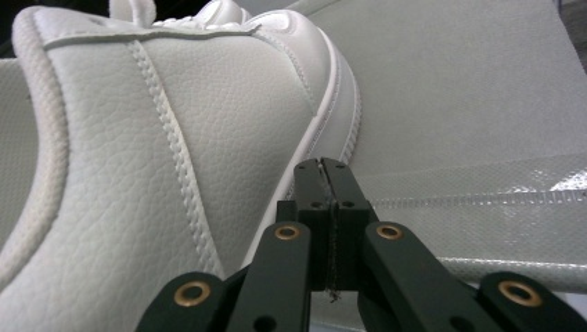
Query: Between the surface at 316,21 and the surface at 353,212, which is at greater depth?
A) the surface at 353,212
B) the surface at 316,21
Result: B)
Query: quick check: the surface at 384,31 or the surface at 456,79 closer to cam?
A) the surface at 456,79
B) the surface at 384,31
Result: A)
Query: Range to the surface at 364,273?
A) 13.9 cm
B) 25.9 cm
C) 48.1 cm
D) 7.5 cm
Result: D)
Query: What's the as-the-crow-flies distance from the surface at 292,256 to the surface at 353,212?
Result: 2.2 cm
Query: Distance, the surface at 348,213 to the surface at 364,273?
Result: 1.5 cm
